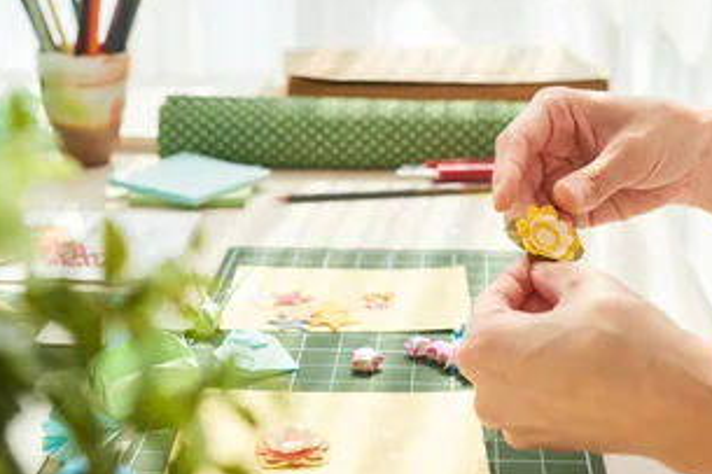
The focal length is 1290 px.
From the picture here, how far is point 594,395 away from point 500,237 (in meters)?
0.50

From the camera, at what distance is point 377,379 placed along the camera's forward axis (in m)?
0.86

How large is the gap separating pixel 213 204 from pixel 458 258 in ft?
0.85

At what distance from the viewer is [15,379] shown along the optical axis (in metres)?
0.30

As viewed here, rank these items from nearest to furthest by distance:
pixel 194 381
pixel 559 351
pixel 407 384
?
pixel 194 381, pixel 559 351, pixel 407 384

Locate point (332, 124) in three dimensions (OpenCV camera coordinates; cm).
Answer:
(-2, -11, 131)

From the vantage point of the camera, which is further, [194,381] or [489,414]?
[489,414]

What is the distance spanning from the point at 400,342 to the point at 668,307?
0.75ft

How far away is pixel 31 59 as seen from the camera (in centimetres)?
203

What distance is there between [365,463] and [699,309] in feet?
1.21

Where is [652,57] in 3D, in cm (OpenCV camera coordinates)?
(46, -28, 196)

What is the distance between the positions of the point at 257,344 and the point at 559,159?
264 mm

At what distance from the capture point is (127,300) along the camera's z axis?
311 mm

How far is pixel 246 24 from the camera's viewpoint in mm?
1958

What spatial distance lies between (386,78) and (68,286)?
111 cm

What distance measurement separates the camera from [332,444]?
0.77 meters

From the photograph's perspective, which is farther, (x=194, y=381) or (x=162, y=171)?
(x=162, y=171)

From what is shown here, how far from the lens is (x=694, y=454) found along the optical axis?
0.64 metres

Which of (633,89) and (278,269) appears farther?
(633,89)

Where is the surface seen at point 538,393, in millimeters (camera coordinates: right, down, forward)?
(93, 80, 661)

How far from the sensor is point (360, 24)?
195 cm

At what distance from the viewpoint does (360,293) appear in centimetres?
101

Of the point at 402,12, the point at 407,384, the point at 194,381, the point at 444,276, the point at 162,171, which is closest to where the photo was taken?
the point at 194,381
